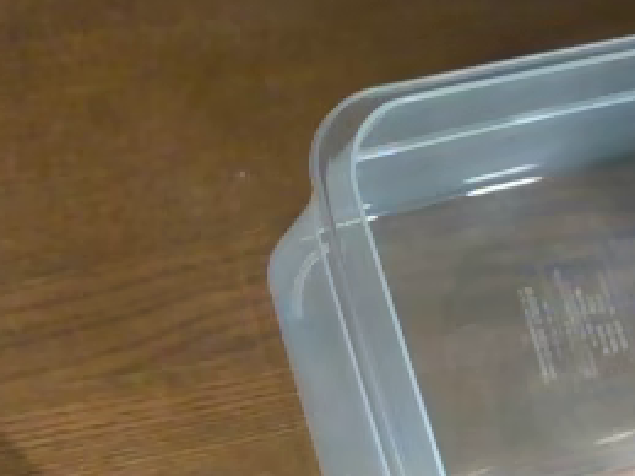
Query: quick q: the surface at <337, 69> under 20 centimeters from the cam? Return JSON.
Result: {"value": false}
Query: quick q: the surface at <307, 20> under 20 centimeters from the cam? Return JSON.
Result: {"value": false}
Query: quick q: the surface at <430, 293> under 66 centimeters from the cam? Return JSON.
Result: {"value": true}
